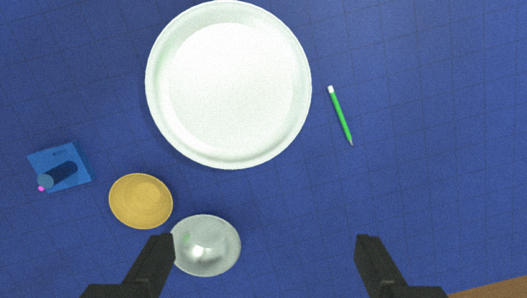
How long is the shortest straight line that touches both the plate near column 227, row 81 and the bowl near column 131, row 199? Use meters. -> 0.055 meters.
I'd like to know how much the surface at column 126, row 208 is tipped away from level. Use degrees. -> 44 deg.
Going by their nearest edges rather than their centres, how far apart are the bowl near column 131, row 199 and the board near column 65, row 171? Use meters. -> 0.035 meters.
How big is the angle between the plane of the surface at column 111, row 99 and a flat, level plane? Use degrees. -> 0 deg.
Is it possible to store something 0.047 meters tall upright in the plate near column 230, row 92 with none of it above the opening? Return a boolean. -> False
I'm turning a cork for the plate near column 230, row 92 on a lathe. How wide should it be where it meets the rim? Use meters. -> 0.219 meters.
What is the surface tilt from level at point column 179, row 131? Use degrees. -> 34 deg.
